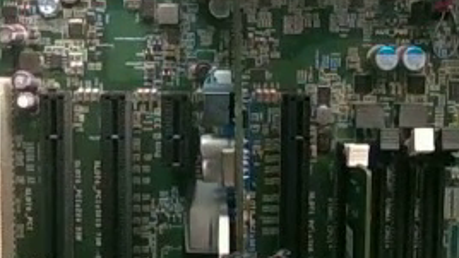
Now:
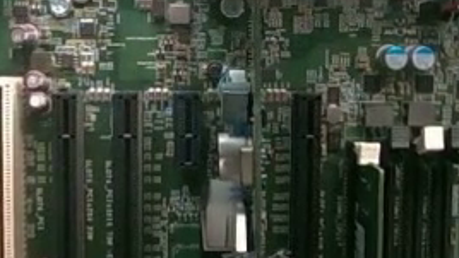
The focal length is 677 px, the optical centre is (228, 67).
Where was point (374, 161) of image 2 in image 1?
[363, 163]
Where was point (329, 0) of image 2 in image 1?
[320, 0]
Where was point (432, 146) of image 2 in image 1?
[422, 147]
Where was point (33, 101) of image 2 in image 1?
[21, 101]
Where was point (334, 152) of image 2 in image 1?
[325, 154]
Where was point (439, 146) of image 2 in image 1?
[429, 147]
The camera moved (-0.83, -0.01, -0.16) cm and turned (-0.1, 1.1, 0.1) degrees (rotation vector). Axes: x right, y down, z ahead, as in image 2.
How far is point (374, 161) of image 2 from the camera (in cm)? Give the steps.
In image 1: (363, 163)
Lens distortion: small
Without the rotation = (363, 163) rotated by (0.1, -1.1, -0.1) degrees = (350, 161)
Shift in x = 350 − 374 = -24 px
Pixels from centre = 350 − 228 = 122 px
Depth = (focal length × move right − pixels from centre × move ahead) ÷ shift = (677 × (-0.83) − 122 × (-0.16)) ÷ (-24) = (-561.91 − (-19.52)) ÷ (-24) = -542.39 ÷ (-24) = 22.6 cm
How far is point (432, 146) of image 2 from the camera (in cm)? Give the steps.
In image 1: (422, 147)
Lens distortion: small
Without the rotation = (422, 147) rotated by (0.1, -1.1, -0.1) degrees = (408, 145)
Shift in x = 408 − 432 = -24 px
Pixels from centre = 408 − 228 = 180 px
Depth = (focal length × move right − pixels from centre × move ahead) ÷ shift = (677 × (-0.83) − 180 × (-0.16)) ÷ (-24) = (-561.91 − (-28.8)) ÷ (-24) = -533.11 ÷ (-24) = 22.2 cm
